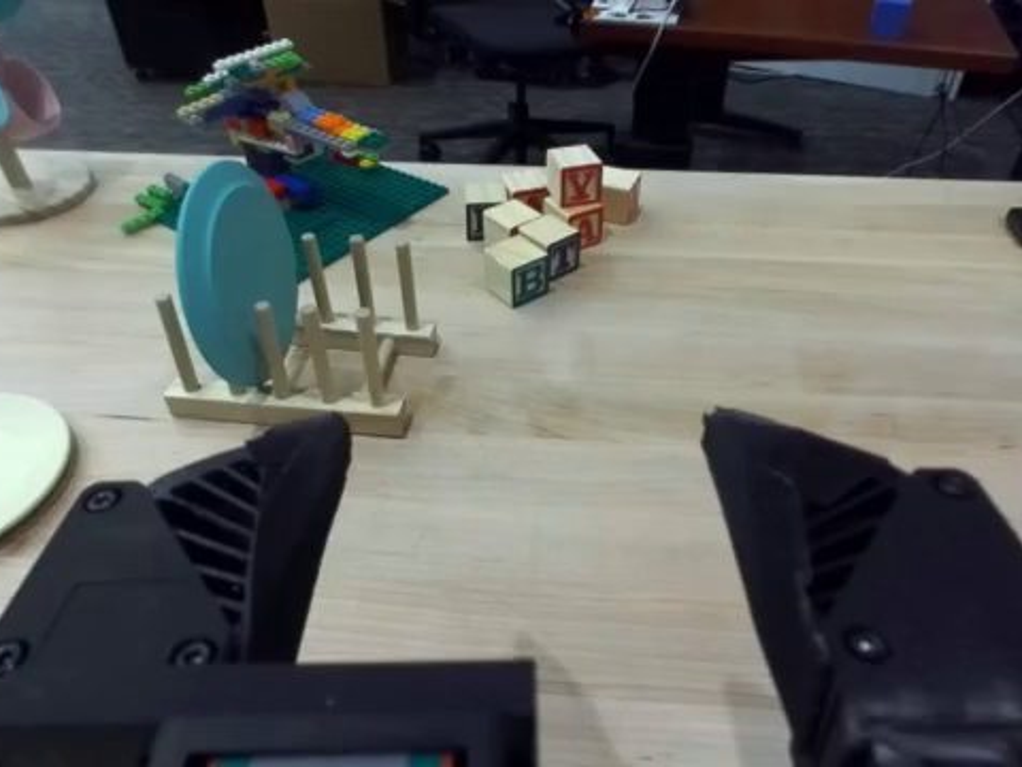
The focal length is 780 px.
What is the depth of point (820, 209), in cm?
58.6
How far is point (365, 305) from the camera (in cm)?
44.0
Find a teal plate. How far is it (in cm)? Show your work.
Position in the image: (237, 252)
Endpoints: (230, 162), (242, 383)
Size in the image = √((242 - 230)² + (383 - 162)²) = 221 px
Actual size ≈ 10.9 cm
Distance = focal length · actual size / size in the image = 780 · 10.9 / 221 = 38.5 cm
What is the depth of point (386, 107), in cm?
294.7
